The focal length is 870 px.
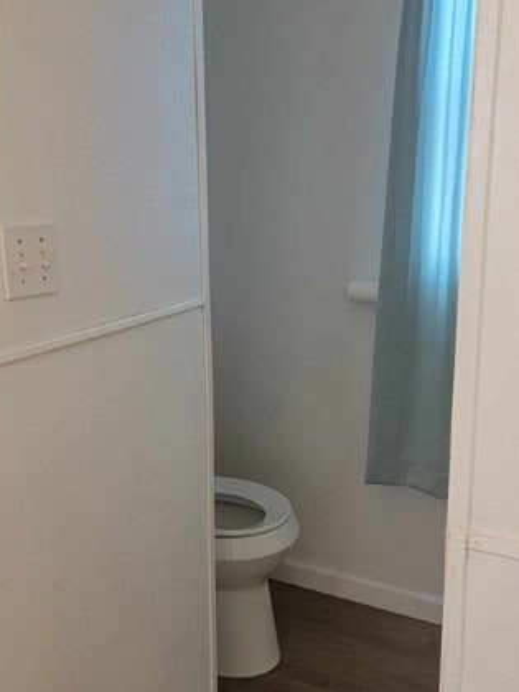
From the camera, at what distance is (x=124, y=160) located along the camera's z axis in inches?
61.6

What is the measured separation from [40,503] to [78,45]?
76cm

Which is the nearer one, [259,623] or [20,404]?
[20,404]

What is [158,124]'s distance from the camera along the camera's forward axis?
64.6 inches

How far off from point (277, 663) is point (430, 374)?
89cm

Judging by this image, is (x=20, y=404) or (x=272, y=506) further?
(x=272, y=506)

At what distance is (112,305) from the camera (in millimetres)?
1572

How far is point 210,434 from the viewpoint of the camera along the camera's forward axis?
1894 millimetres

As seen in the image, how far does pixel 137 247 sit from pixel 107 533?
0.53 meters

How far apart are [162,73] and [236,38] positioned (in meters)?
1.07

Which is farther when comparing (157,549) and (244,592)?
(244,592)

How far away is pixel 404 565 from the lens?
2.65 metres

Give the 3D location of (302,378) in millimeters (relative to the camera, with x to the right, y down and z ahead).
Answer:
(132, 100, 2704)

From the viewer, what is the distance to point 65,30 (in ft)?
4.64

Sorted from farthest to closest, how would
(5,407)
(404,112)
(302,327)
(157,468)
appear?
(302,327)
(404,112)
(157,468)
(5,407)

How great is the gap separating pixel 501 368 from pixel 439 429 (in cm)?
137

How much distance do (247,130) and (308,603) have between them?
4.83 feet

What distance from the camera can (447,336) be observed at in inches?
90.4

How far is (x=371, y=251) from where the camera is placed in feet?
8.24

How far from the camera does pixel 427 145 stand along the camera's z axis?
225 cm

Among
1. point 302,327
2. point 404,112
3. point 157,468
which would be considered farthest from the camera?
point 302,327

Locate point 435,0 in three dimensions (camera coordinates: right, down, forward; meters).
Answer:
(0.44, -0.86, 2.18)

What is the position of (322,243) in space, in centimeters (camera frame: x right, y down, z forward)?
(18, -30, 259)
